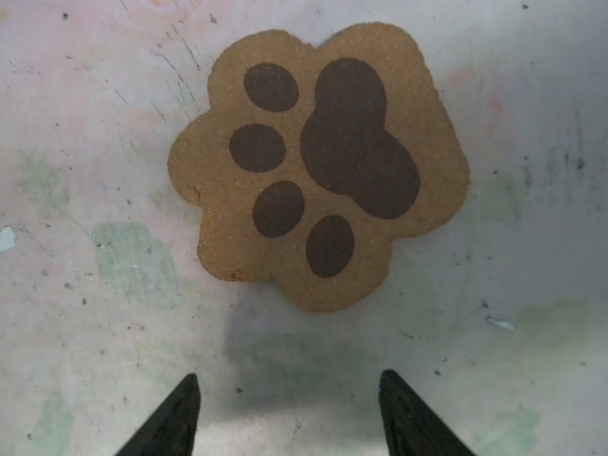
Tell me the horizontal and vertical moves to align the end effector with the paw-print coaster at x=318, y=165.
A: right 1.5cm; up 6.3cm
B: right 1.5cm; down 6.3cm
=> A
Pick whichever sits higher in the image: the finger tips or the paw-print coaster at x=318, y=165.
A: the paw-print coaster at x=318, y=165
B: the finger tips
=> A
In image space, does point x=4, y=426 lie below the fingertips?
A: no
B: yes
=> B
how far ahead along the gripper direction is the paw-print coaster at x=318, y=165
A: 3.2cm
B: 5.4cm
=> B
